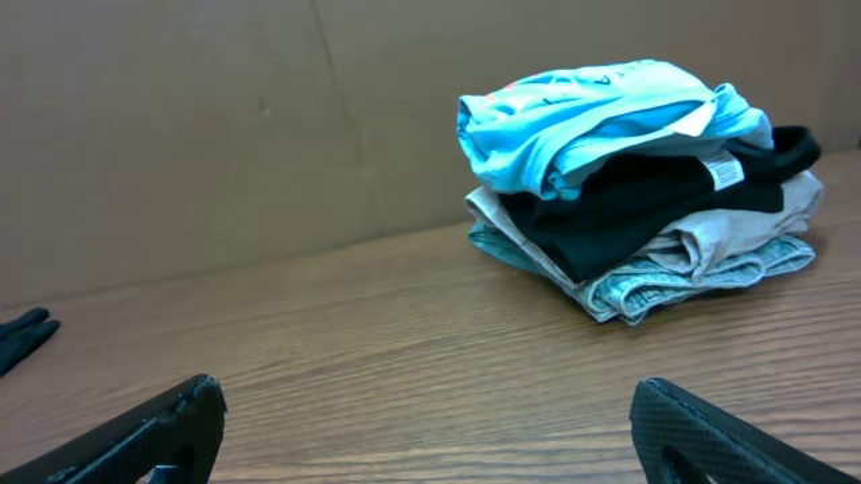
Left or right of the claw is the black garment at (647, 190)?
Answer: right
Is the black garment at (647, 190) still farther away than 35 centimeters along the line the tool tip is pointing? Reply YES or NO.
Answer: NO
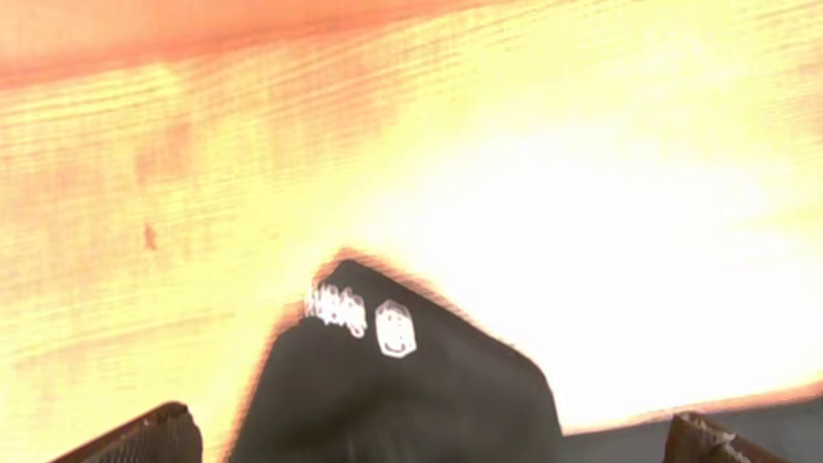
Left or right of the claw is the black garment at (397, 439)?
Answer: left
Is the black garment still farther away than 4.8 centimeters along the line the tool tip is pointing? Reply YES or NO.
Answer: YES
